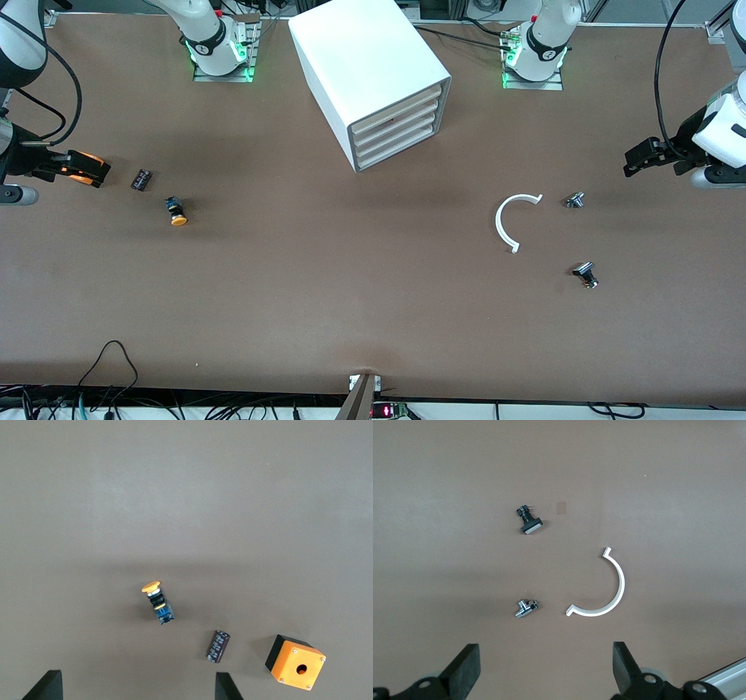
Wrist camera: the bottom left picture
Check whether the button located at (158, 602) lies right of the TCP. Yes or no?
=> yes
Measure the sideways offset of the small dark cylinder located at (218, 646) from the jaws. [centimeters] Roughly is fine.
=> 13 cm right
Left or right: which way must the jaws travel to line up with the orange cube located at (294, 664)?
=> right
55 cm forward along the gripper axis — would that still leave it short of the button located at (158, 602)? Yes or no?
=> no
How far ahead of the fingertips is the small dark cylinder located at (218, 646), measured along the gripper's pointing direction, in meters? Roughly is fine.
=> 0.35 m
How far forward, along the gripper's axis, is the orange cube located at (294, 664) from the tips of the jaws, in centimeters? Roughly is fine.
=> 31 cm
